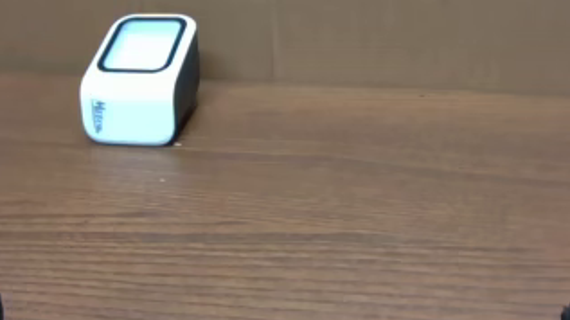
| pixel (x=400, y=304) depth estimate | 35.0 cm. |
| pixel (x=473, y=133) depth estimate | 52.5 cm. |
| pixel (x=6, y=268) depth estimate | 39.4 cm. |
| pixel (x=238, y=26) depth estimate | 62.7 cm. |
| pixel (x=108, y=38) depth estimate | 55.3 cm. |
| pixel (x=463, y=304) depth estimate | 34.7 cm. |
